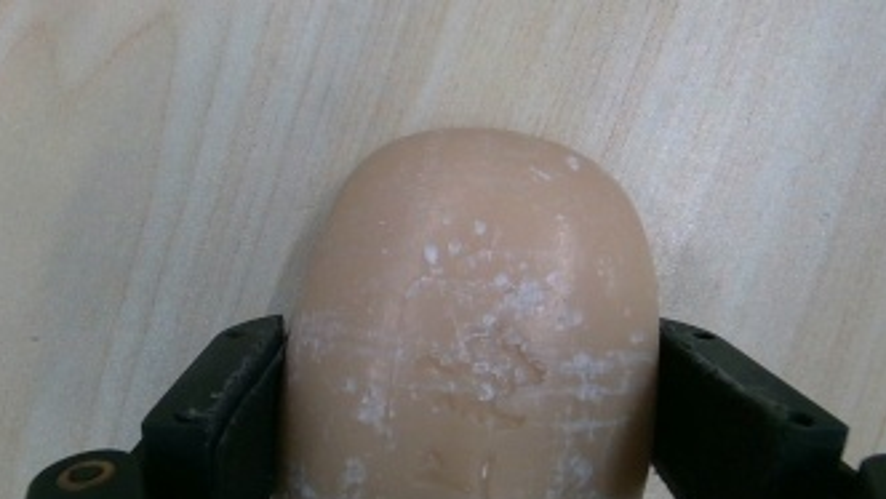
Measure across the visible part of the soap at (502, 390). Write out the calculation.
Physical size ≈ 5.2 cm
Endpoints: (285, 375), (653, 402)
Apparent size = sqrt((653 - 285)^2 + (402 - 375)^2) = 369 px
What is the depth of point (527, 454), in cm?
7.3
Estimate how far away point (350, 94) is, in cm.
10.6
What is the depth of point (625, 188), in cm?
10.7
